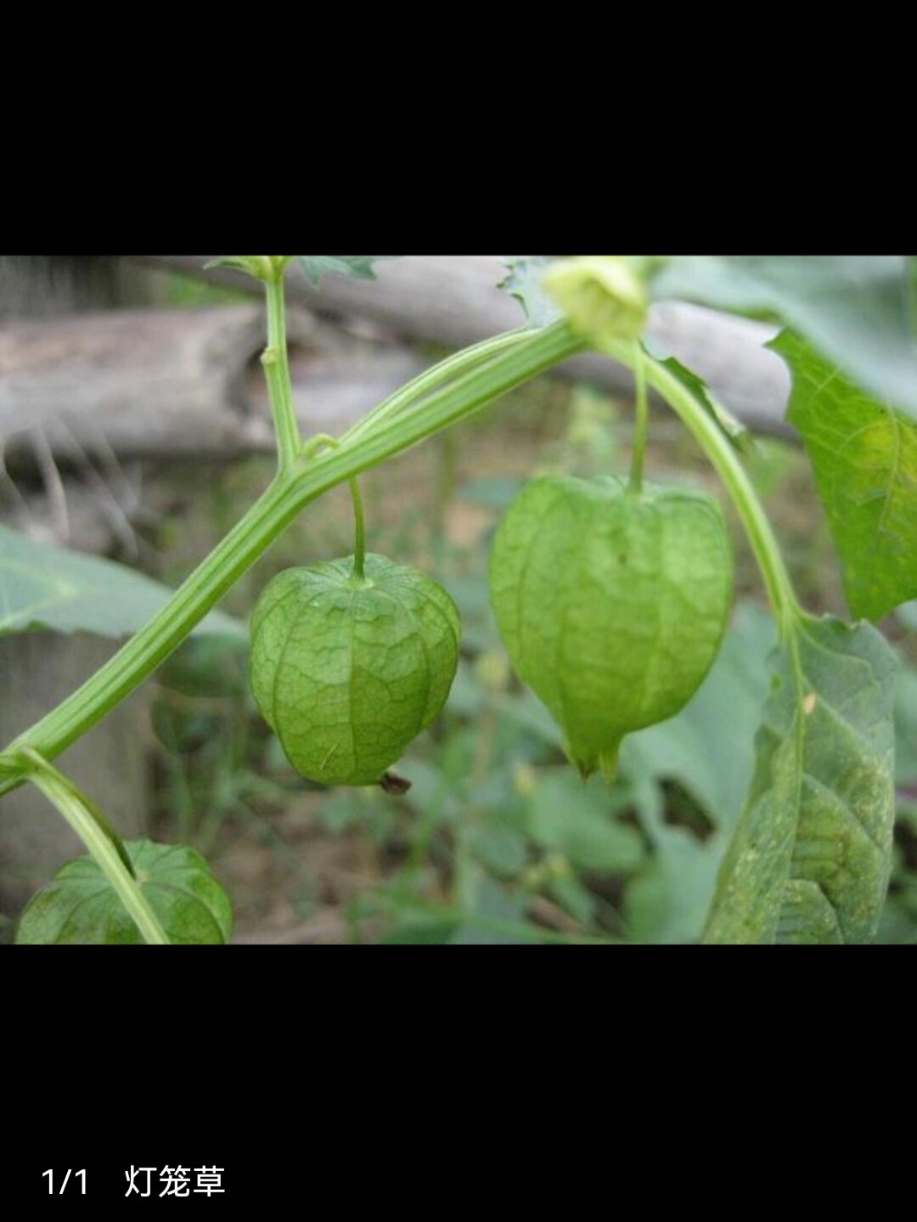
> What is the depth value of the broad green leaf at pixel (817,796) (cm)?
about 26.4 centimetres
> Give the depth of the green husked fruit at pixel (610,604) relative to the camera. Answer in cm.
about 23.7 centimetres
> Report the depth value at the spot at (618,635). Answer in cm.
about 23.7 centimetres
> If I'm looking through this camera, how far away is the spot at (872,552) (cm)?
about 28.9 centimetres
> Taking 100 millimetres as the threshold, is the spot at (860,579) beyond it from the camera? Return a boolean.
true
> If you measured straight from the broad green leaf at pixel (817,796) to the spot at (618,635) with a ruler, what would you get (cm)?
about 4.1 centimetres
